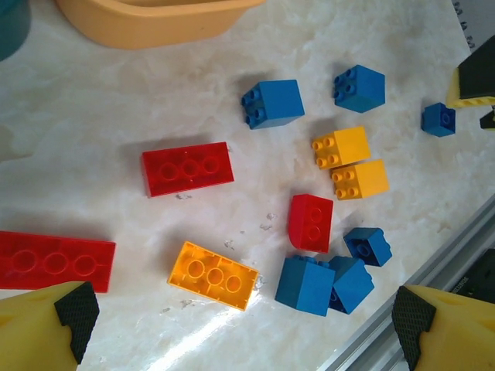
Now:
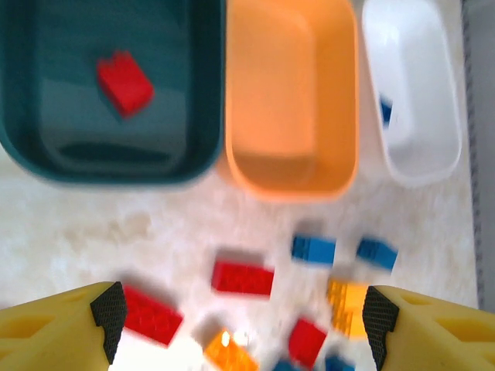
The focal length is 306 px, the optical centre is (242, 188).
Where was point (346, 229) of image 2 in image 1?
[310, 73]
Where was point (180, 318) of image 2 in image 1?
[111, 246]
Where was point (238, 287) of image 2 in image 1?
[183, 181]
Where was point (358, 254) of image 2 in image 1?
[337, 98]
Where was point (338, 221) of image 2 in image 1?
[294, 65]
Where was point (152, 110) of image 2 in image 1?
out of view
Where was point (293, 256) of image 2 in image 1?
[249, 122]
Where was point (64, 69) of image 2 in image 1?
out of view
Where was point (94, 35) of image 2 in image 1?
out of view
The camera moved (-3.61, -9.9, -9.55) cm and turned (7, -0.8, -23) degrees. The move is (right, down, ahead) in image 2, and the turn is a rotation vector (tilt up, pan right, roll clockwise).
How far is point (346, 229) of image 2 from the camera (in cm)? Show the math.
In image 1: (310, 73)
Lens distortion: small
With the camera's turn undone = (310, 73) rotated by (-7, 0.8, 23) degrees = (343, 148)
Disparity in y = 148 - 229 = -81 px
Pixels from centre = 148 - 188 = -40 px
Depth = (focal length * move down - pixels from centre * move ahead) / disparity = (306 * (-9.9) - (-40) * (-9.55)) / (-81) = (-3029.4 - 382) / (-81) = -3411.4 / (-81) = 42.1 cm
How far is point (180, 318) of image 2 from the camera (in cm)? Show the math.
In image 1: (111, 246)
Lens distortion: small
With the camera's turn undone = (111, 246) rotated by (-7, 0.8, 23) degrees = (94, 228)
Disparity in y = 228 - 318 = -90 px
Pixels from centre = 228 - 188 = 40 px
Depth = (focal length * move down - pixels from centre * move ahead) / disparity = (306 * (-9.9) - 40 * (-9.55)) / (-90) = (-3029.4 - (-382)) / (-90) = -2647.4 / (-90) = 29.4 cm
